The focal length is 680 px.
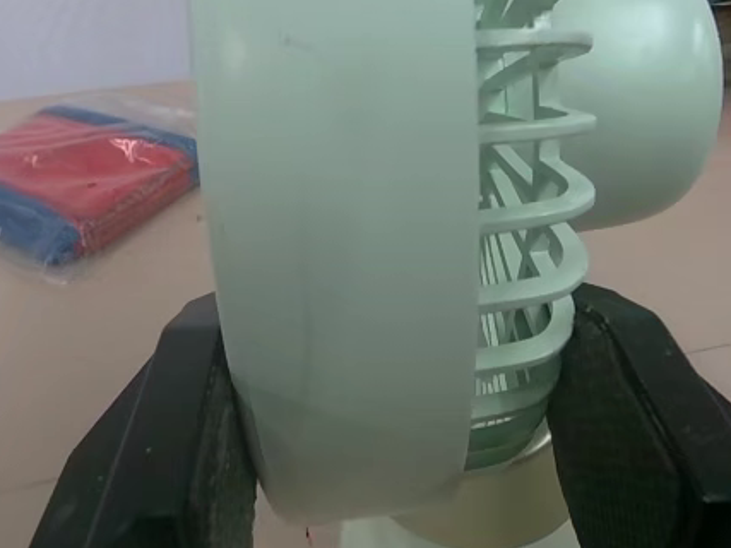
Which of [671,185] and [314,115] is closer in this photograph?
[314,115]

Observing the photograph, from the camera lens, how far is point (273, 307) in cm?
6.3

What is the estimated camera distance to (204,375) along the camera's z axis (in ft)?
0.227

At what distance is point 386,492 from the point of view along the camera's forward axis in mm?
75

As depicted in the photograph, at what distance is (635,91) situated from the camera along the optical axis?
104mm

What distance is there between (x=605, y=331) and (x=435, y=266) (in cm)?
2.6

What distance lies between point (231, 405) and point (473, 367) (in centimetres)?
2.6

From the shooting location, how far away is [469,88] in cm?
6.0

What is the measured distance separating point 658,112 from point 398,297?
2.62 inches

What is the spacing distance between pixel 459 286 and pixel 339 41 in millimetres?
24

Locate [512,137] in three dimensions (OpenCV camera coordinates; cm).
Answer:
(1.6, -1.5, 7.4)

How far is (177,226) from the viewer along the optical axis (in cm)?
40.3

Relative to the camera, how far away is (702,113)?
107 millimetres

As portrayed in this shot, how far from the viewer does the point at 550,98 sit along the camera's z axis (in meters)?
0.078

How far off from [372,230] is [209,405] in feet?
0.078

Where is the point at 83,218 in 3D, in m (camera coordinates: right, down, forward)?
(-0.155, -0.031, 0.368)

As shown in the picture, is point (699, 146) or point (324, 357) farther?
point (699, 146)

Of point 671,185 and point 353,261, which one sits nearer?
point 353,261

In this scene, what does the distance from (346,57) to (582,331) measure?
0.139 feet

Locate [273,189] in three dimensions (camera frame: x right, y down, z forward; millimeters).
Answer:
(-8, -8, 59)

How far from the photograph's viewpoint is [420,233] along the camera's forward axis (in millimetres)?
61
